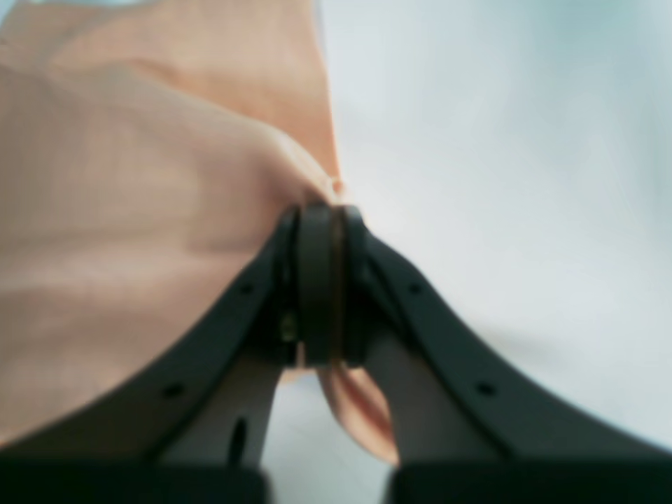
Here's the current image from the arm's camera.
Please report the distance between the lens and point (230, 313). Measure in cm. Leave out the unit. 7.7
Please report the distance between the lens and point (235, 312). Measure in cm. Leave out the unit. 7.7
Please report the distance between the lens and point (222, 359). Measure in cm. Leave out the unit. 6.5
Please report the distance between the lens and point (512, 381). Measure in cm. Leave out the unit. 6.0
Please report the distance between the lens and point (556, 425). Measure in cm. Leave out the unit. 5.2
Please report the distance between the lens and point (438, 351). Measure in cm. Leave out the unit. 6.6
